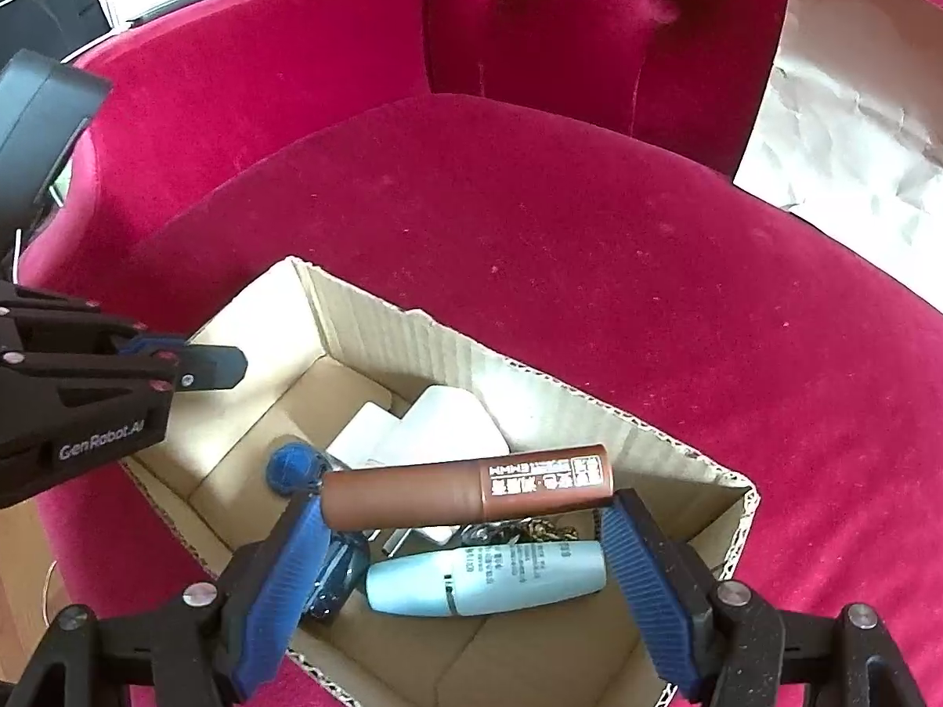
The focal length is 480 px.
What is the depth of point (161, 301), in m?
0.289
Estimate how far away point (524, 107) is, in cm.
44.8
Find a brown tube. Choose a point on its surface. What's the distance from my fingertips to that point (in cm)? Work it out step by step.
Where the fingertips would meet: at (473, 501), depth ≈ 12.9 cm
Brown tube: at (518, 485), depth ≈ 10.2 cm
Ahead = object depth − fingertip depth = 10.2 − 12.9 = -2.7 cm
Right of the fingertips ≈ 0.9 cm
Down from the fingertips ≈ -1.1 cm
Straight-line distance = √(ahead² + right² + down²) = √((-2.7)² + 0.9² + (-1.1)²) = 3.1 cm
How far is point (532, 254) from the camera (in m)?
0.290
